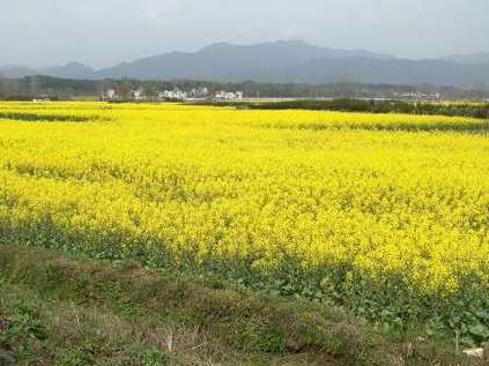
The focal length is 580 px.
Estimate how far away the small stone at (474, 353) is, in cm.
582.8
